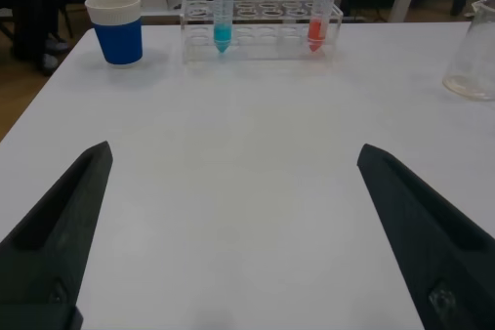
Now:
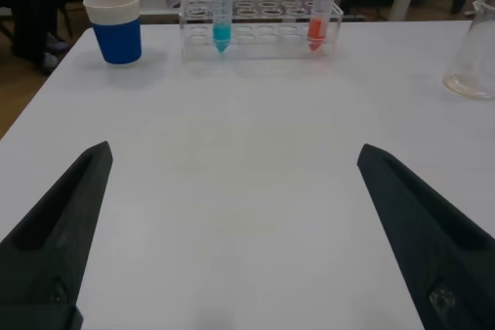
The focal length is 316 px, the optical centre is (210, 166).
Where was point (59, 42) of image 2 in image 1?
[59, 43]
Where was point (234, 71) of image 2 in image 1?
[235, 72]
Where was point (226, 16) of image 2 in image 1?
[226, 17]
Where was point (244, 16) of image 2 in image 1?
[245, 17]
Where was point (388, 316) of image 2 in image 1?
[387, 315]
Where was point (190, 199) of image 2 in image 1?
[191, 199]
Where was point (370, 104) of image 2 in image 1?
[370, 105]
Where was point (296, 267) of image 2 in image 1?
[296, 266]
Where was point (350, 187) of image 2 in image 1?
[350, 187]
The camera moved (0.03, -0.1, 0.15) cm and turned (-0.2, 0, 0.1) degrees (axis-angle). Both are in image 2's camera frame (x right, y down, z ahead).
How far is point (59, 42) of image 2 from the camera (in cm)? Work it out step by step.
Same point in image 1: (59, 43)
Lens distortion: small
Corrected for the turn = (59, 43) rotated by (0.2, 0, -0.1) degrees = (59, 42)
Parallax in x = 59 − 59 = 0 px, too small to triangulate
Depth by eye ≈ 224.2 cm
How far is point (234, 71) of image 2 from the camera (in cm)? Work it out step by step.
Same point in image 1: (235, 72)
Lens distortion: small
Corrected for the turn = (235, 72) rotated by (0.2, 0, -0.1) degrees = (235, 71)
Parallax in x = 235 − 234 = 1 px, too small to triangulate
Depth by eye ≈ 47.0 cm
